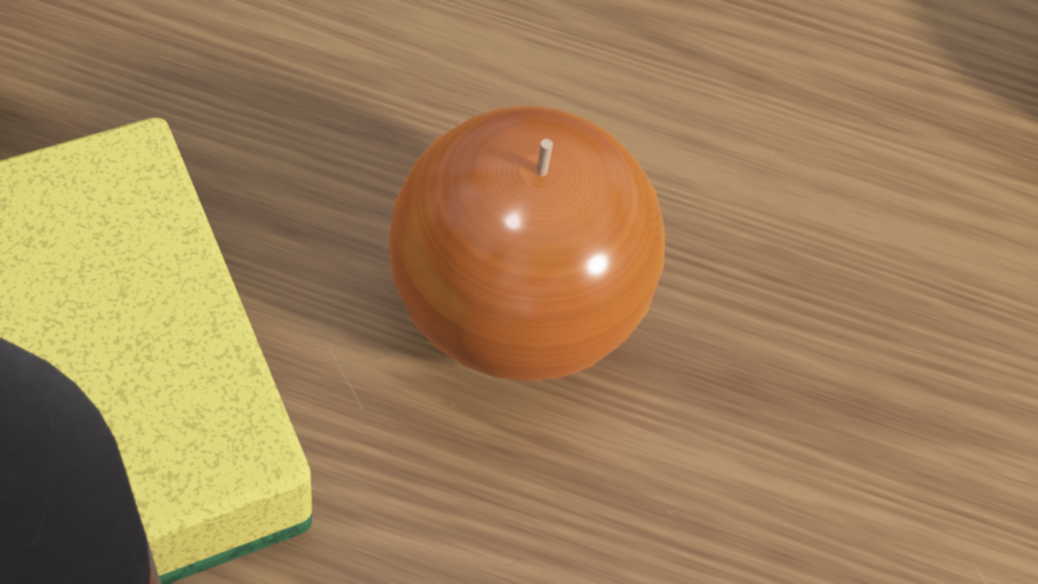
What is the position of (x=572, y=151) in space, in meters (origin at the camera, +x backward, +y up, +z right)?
(-0.333, 0.031, 0.012)

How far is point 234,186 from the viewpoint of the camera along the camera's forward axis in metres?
0.388

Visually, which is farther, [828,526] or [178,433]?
[828,526]

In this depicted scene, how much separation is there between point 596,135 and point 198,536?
12.3 centimetres

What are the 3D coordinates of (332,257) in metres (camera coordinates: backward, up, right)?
(-0.380, 0.009, -0.047)

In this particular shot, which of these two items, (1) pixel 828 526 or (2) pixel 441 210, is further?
(1) pixel 828 526

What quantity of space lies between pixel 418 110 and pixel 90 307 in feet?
0.370

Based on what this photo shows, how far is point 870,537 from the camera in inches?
14.05

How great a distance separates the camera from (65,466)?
0.182 m

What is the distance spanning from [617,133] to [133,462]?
0.534 ft

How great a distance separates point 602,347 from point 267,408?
0.248 feet

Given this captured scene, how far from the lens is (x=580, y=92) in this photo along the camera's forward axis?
41.5 cm

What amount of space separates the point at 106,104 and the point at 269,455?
12.7 centimetres

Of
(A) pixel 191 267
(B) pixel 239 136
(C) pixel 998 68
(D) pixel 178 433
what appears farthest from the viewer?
(C) pixel 998 68

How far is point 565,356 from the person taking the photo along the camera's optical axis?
336 millimetres

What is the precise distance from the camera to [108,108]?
1.301 ft

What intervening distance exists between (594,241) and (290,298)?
8.8 cm

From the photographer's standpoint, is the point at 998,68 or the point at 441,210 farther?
the point at 998,68

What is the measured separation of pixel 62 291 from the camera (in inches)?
13.13

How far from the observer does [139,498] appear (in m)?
0.311

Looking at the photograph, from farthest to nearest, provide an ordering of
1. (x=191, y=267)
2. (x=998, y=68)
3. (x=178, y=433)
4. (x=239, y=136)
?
1. (x=998, y=68)
2. (x=239, y=136)
3. (x=191, y=267)
4. (x=178, y=433)

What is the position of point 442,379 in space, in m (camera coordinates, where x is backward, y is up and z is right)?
(-0.366, -0.021, -0.019)

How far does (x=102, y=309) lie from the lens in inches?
13.09
